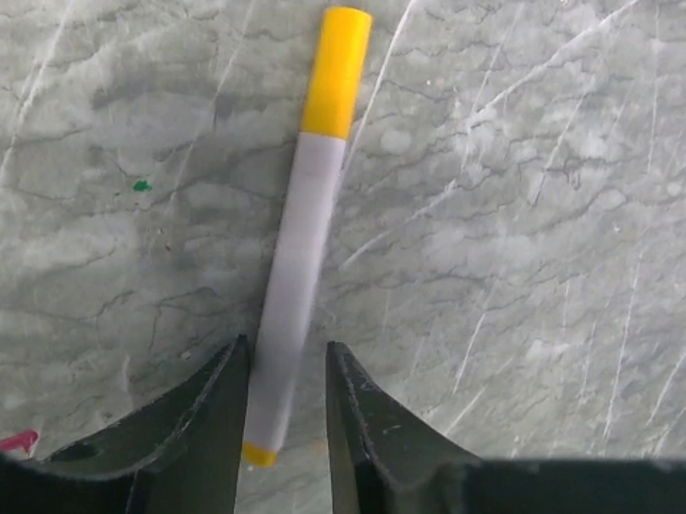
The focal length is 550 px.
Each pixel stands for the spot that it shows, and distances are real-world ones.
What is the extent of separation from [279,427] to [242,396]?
20mm

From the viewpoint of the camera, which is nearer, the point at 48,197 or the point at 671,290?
the point at 48,197

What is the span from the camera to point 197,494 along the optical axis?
0.08 metres

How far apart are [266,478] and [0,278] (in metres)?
0.10

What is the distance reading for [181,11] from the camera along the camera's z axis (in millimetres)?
123

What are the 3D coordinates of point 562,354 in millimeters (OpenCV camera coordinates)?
(88, 39, 225)

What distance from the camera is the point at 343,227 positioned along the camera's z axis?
158 mm

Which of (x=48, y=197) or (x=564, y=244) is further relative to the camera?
(x=564, y=244)

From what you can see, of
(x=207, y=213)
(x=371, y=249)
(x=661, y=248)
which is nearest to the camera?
(x=207, y=213)

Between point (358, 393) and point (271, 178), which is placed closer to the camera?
point (358, 393)

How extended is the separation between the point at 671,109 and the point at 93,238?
0.700 ft

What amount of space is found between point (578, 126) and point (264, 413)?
5.64 inches

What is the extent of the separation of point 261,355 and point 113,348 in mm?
38

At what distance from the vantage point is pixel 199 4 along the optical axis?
125mm

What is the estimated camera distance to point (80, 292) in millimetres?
126

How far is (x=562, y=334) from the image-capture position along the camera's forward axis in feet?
0.73

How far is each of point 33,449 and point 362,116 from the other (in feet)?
0.40

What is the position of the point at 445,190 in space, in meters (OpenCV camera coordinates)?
(0.032, -0.020, 0.174)

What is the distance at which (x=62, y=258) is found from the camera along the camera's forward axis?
0.400 feet

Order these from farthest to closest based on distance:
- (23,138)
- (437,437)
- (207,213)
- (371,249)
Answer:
(371,249), (207,213), (23,138), (437,437)

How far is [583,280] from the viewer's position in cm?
22.0

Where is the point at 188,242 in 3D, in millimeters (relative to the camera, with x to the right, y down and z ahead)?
(-39, -3, 136)

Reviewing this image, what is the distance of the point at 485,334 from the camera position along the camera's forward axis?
0.20 metres
